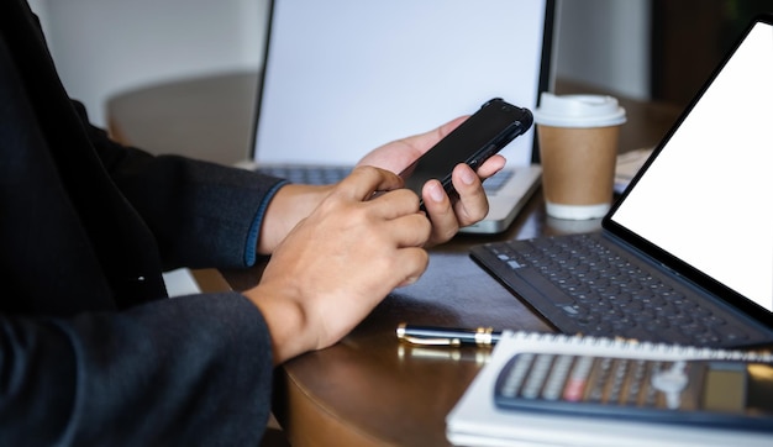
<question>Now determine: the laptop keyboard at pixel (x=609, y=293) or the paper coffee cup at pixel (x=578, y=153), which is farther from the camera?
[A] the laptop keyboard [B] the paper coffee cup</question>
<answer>B</answer>
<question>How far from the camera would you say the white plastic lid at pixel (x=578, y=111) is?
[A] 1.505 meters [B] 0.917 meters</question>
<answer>A</answer>
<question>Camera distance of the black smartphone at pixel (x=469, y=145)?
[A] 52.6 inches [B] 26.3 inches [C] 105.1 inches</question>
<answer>A</answer>
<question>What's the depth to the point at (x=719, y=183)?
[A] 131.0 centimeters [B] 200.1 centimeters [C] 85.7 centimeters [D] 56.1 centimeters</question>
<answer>A</answer>
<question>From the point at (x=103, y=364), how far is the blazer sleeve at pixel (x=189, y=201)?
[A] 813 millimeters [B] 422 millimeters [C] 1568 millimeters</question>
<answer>B</answer>
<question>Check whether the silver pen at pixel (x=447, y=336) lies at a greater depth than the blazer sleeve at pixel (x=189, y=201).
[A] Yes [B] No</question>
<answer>B</answer>
